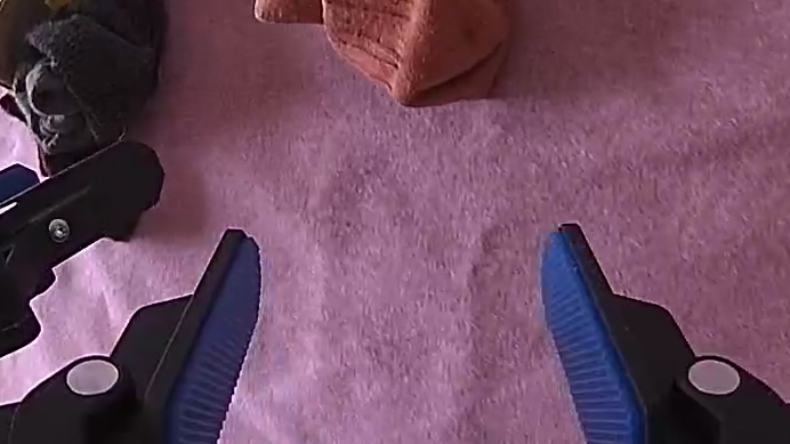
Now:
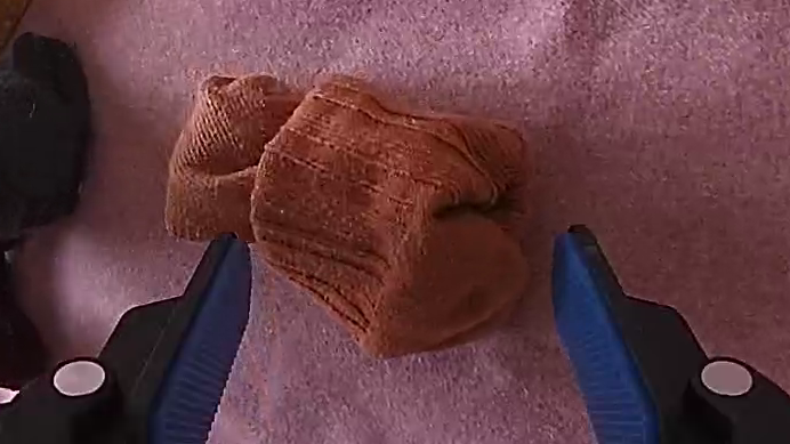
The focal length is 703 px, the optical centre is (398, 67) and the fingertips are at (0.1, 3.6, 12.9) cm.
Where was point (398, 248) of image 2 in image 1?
out of view
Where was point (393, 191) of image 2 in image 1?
out of view
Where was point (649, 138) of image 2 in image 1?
out of view
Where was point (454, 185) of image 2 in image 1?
out of view
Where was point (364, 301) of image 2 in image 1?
[396, 41]
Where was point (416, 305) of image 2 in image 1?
[432, 30]
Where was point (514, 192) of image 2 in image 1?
out of view
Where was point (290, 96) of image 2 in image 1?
out of view
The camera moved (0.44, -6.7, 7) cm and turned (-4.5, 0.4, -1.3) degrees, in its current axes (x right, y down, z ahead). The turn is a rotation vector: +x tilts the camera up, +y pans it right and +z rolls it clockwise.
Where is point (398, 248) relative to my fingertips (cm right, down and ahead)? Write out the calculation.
Same point in image 1: out of view, so can't triangulate
Depth ~ 11.6 cm
Right of the camera = (x - centre x) * depth / focal length = (398 - 398) * 11.6 / 703 = 0.0 cm
Down from the camera = (y - centre y) * depth / focal length = (248 - 67) * 11.6 / 703 = 3.0 cm
From the fingertips = (right, down, depth) - fingertips = (0.0, 3.0, 11.6) - (0.1, 3.6, 12.9) = (-0.1, -0.6, -1.3) cm
Would closing now pinch that exact spot? yes
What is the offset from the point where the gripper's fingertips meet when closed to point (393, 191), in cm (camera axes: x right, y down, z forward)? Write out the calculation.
Same point in image 1: out of view, so can't triangulate
Depth ~ 11.7 cm
Right of the camera = (x - centre x) * depth / focal length = (393 - 398) * 11.7 / 703 = -0.1 cm
Down from the camera = (y - centre y) * depth / focal length = (191 - 67) * 11.7 / 703 = 2.1 cm
From the fingertips = (right, down, depth) - fingertips = (-0.1, 2.1, 11.7) - (0.1, 3.6, 12.9) = (-0.2, -1.5, -1.2) cm
Would closing now pinch that exact spot? no
